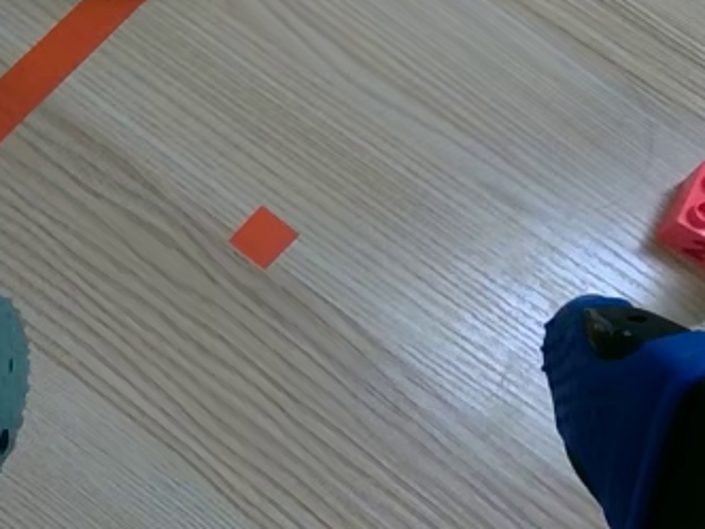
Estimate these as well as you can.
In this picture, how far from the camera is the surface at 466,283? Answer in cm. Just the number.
33.3
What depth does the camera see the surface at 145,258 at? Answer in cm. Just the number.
32.4
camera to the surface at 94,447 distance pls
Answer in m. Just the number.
0.298
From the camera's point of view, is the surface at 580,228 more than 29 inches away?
Nope
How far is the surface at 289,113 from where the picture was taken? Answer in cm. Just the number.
35.1
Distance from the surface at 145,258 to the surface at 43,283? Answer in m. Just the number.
0.039
